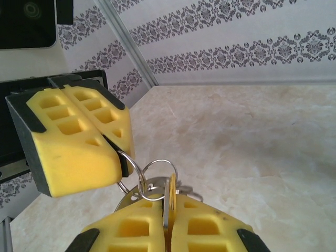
1. How much is the distance from the key located at (172, 190) to the spot at (231, 133)?
Measured point to point, the key located at (172, 190) and the spot at (231, 133) are 41.3 cm apart.
2. From the camera's point of view, which is nearer: the key located at (172, 190) or the spot at (231, 133)?
Depth-wise, of the key located at (172, 190) and the spot at (231, 133), the nearer is the key located at (172, 190).
3. Can you tell how far the spot at (306, 160) is from the camera?
The distance from the camera to the spot at (306, 160) is 33.7 cm.
4. The spot at (314, 32) or the spot at (39, 31), farther from camera?
Comparing the spot at (314, 32) with the spot at (39, 31), the object at greater depth is the spot at (314, 32).
5. How far does the spot at (29, 213) lie from the point of view of this shot?
Looking through the camera, the spot at (29, 213) is about 62.3 cm away.
